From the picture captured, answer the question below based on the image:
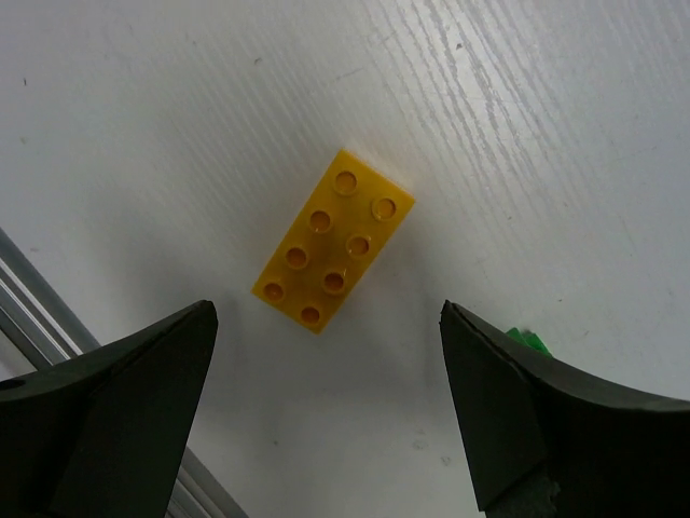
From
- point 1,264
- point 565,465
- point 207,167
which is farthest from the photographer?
point 1,264

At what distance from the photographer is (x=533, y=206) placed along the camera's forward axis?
161 mm

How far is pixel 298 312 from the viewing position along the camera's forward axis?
0.158 metres

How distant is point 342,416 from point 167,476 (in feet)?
0.322

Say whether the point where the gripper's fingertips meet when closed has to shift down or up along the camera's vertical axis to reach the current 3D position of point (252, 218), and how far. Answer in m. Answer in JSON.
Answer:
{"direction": "up", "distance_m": 0.036}

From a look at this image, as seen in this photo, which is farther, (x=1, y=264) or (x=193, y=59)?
(x=1, y=264)

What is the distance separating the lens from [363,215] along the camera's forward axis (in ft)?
0.486

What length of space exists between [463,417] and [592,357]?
8.7cm

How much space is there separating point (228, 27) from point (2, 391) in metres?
0.134

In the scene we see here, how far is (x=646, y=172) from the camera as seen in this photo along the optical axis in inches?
6.05

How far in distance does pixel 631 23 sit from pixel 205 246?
0.574ft

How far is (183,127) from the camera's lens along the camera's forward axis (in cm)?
16.3

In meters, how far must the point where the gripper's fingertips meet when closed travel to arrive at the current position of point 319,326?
0.015

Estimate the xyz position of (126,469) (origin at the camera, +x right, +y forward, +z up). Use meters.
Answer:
(-0.047, 0.090, -0.044)

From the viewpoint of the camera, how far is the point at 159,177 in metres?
0.170

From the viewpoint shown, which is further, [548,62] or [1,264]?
[1,264]

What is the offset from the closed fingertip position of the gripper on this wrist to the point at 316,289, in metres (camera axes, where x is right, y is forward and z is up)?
(-0.004, 0.008, 0.008)

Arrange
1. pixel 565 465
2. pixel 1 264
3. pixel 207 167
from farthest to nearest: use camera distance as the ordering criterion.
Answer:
pixel 1 264 → pixel 207 167 → pixel 565 465

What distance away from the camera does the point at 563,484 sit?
6.9cm

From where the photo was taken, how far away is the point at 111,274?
185mm

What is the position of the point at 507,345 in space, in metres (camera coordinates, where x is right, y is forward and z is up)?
(0.040, 0.103, -0.020)

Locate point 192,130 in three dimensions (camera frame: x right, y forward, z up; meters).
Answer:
(-0.059, 0.163, 0.052)

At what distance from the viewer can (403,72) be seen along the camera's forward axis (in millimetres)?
150

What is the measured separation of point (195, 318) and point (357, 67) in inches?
4.07

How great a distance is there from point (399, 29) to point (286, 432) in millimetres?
178

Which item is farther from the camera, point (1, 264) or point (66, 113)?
point (1, 264)

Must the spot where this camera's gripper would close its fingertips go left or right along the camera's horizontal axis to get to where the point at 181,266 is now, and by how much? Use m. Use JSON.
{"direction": "left", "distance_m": 0.064}
